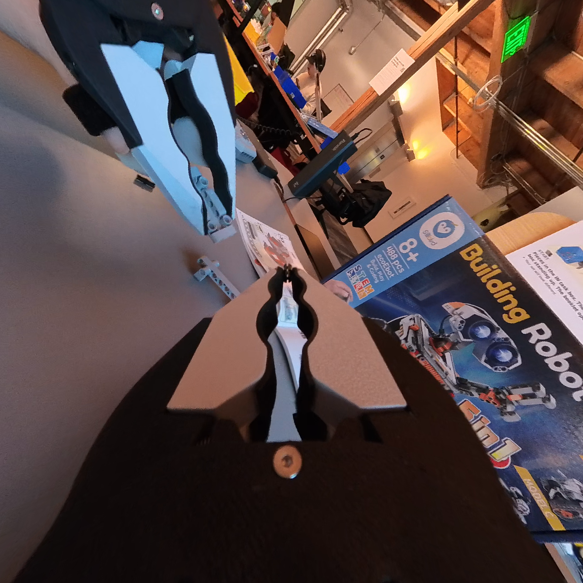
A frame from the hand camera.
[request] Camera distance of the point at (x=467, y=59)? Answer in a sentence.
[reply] The camera sees the point at (x=467, y=59) at a depth of 419.5 centimeters.
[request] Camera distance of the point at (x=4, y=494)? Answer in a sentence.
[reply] The camera sees the point at (x=4, y=494) at a depth of 9.0 centimeters.
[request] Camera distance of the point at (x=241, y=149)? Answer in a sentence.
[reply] The camera sees the point at (x=241, y=149) at a depth of 42.1 centimeters.
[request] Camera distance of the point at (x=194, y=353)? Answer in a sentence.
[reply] The camera sees the point at (x=194, y=353) at a depth of 8.0 centimeters.
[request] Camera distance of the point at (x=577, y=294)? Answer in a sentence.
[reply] The camera sees the point at (x=577, y=294) at a depth of 31.2 centimeters.
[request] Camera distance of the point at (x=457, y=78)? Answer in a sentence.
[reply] The camera sees the point at (x=457, y=78) at a depth of 455.9 centimeters.
